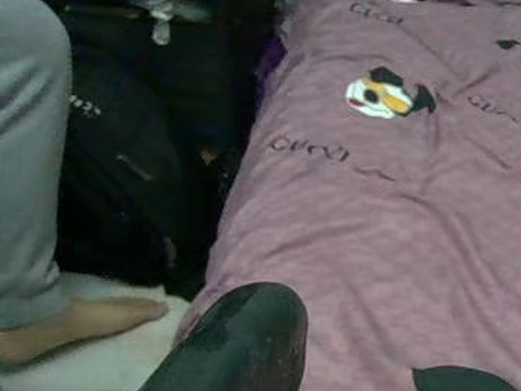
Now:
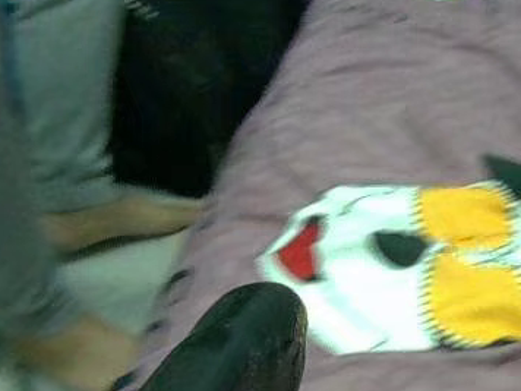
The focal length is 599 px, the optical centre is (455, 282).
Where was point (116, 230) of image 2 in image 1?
[67, 337]
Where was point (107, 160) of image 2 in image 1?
[54, 271]
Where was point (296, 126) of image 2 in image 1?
hidden
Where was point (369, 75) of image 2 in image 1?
[309, 252]
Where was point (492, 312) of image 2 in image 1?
out of view
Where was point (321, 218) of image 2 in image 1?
out of view
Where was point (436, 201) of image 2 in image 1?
out of view
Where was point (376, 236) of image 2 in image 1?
out of view
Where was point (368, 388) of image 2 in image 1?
out of view
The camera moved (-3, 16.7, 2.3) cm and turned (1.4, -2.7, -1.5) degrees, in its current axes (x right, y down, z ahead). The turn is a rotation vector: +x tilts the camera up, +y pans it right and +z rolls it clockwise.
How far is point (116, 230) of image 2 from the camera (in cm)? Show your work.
Same point in image 1: (67, 337)
Lens distortion: small
With the camera's turn undone = (67, 337) rotated by (-1.4, 2.7, 1.5) degrees = (104, 340)
Shift in y = 340 − 230 = 110 px
Pixels from centre = 340 − 282 = 58 px
Depth = (focal length × move down − pixels from centre × move ahead) / shift = (599 × 16.7 − 58 × 2.3) / 110 = (10003.3 − 133.4) / 110 = 9869.9 / 110 = 89.7 cm
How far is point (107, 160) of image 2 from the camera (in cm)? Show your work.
Same point in image 1: (54, 271)
Lens distortion: small
With the camera's turn undone = (54, 271) rotated by (-1.4, 2.7, 1.5) degrees = (94, 276)
Shift in y = 276 − 160 = 116 px
Pixels from centre = 276 − 282 = -6 px
Depth = (focal length × move down − pixels from centre × move ahead) / shift = (599 × 16.7 − (-6) × 2.3) / 116 = (10003.3 − (-13.8)) / 116 = 10017.1 / 116 = 86.4 cm
